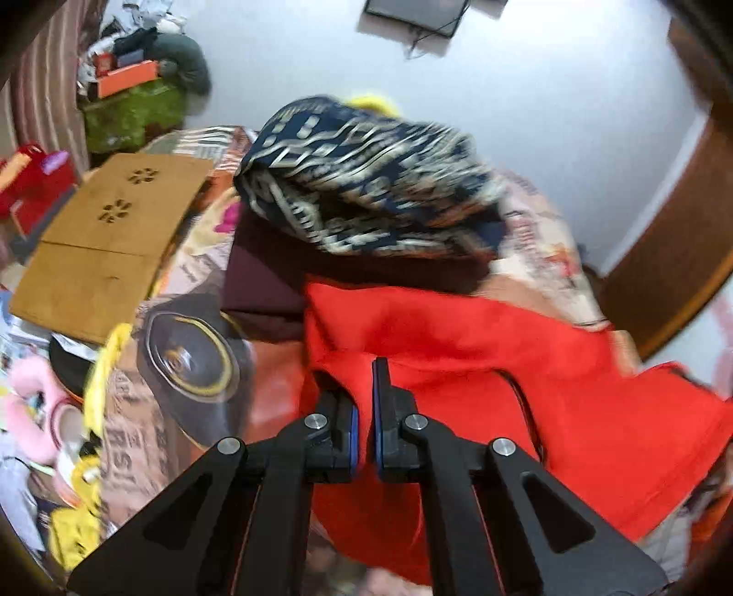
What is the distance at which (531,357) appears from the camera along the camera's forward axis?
260mm

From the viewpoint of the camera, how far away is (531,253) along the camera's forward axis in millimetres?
540

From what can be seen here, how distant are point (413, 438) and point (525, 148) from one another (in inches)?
62.93

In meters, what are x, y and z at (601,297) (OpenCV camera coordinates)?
(1.788, 0.013, 1.606)

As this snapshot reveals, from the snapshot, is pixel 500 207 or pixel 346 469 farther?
pixel 500 207

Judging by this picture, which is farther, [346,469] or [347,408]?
[347,408]

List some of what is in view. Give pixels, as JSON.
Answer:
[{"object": "large red garment", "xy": [527, 381]}, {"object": "brown cardboard sheet", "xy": [106, 239]}]

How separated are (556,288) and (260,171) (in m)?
0.518

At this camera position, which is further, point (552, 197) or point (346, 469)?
point (552, 197)

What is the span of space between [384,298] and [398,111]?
1.257 m

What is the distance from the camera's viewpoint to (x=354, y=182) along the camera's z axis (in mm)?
172

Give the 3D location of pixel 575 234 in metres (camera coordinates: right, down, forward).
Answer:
(1.442, -0.429, 1.539)

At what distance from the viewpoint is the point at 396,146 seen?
17.2 cm

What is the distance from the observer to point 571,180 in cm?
125.0

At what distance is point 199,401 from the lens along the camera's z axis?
182 mm

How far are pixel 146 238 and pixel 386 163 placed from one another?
43.2 cm

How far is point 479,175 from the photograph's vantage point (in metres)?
0.182

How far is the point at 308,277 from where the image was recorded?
216 mm
